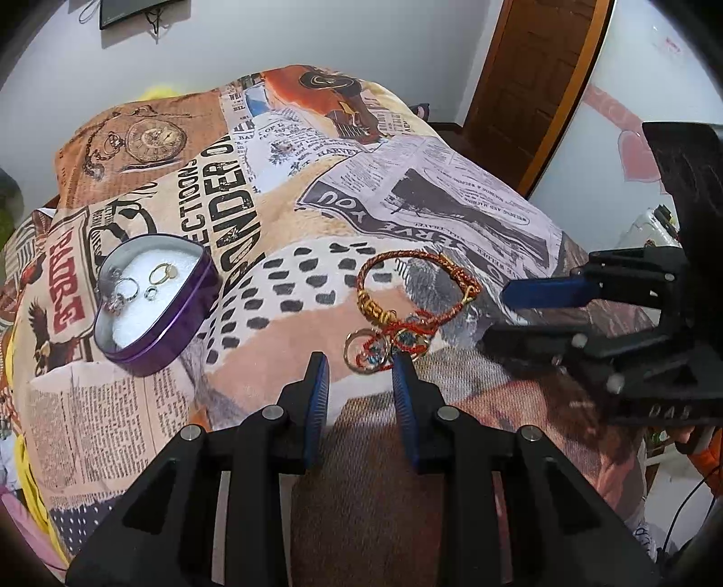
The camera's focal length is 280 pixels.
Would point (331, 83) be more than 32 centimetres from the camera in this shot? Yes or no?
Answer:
Yes
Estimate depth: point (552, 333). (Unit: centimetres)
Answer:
Point (552, 333) sits 9.9 centimetres from the camera.
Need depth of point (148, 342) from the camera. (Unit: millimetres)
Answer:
Point (148, 342) appears at a camera distance of 124 millimetres.
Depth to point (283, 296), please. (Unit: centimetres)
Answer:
Point (283, 296) lies at roughly 14.4 centimetres from the camera.
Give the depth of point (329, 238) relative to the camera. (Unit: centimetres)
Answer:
The camera is separated from point (329, 238) by 17.2 centimetres.
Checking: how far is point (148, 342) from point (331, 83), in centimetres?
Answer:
As the crow flies, point (148, 342) to point (331, 83) is 67.7 centimetres.
